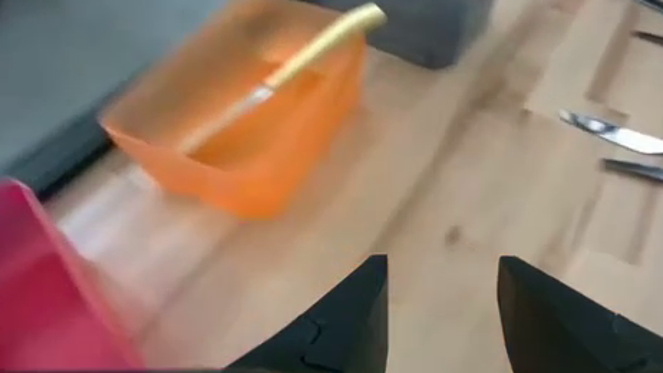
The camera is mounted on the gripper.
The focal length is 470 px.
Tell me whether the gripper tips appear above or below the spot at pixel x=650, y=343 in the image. above
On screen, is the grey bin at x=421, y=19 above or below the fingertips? above
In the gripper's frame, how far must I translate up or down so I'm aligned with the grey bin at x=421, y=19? up by 0.061 m
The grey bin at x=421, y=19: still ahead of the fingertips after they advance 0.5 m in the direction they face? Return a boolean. false
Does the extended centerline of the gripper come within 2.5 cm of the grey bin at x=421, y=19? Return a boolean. false
